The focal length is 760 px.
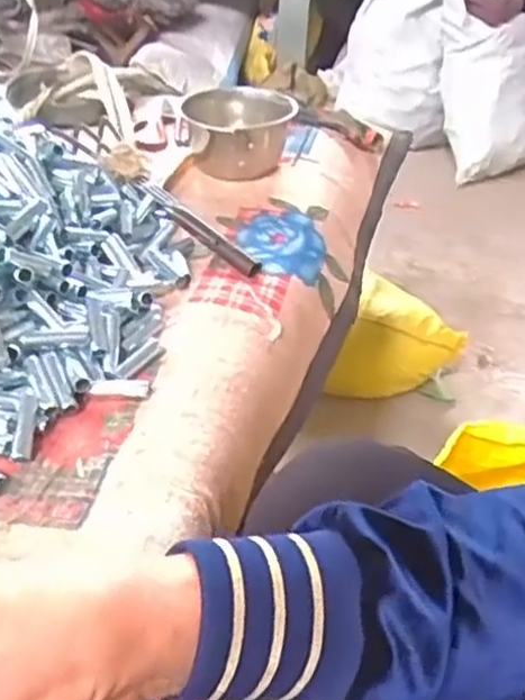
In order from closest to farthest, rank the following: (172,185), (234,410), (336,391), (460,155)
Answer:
(234,410)
(172,185)
(336,391)
(460,155)

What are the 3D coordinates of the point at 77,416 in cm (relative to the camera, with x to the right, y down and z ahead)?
(-11.9, 4.3, 48.7)

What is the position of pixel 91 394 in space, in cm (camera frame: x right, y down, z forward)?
(-11.2, 2.9, 49.7)

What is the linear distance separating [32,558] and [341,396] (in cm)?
99.3

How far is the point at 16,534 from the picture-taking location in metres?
0.409

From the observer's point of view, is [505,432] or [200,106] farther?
[200,106]

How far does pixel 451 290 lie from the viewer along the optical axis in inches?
66.81

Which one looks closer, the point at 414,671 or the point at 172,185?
the point at 414,671

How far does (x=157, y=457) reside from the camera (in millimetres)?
452

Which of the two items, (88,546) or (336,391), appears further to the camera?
(336,391)

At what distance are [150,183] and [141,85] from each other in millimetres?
345

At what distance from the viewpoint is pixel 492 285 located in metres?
1.720

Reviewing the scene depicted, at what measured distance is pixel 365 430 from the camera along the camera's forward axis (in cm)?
136.6

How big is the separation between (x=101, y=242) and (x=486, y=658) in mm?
443

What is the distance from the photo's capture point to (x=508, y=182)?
2.213m

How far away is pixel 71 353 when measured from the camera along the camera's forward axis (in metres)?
0.511

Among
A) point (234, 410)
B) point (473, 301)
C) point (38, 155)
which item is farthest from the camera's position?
point (473, 301)

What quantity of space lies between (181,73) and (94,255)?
1.874 metres

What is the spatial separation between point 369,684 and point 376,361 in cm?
105.5

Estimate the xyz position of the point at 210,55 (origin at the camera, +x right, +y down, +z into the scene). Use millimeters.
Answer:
(-154, -873, 2268)

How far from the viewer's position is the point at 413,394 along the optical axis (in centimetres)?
133.4

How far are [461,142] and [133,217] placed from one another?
5.552 feet

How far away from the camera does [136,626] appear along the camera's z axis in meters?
0.245
